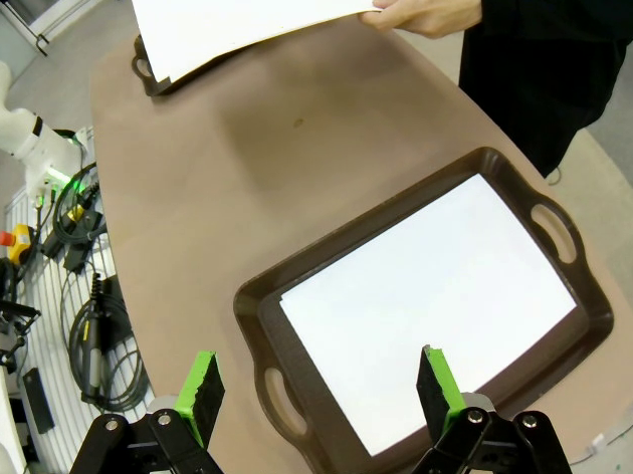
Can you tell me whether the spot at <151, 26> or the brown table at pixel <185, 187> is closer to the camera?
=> The spot at <151, 26>.
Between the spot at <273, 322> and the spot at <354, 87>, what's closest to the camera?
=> The spot at <273, 322> is closer to the camera.
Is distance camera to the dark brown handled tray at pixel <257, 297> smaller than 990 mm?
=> Yes.
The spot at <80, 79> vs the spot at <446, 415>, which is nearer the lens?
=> The nearer one is the spot at <446, 415>.
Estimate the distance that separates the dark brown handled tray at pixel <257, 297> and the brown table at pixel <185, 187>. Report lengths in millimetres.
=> My estimate is 225 mm.
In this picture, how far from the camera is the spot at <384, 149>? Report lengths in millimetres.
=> Maybe 485 mm.
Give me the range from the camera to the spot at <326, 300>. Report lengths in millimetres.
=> Depth: 420 mm.
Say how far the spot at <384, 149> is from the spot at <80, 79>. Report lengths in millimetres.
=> Around 3082 mm.
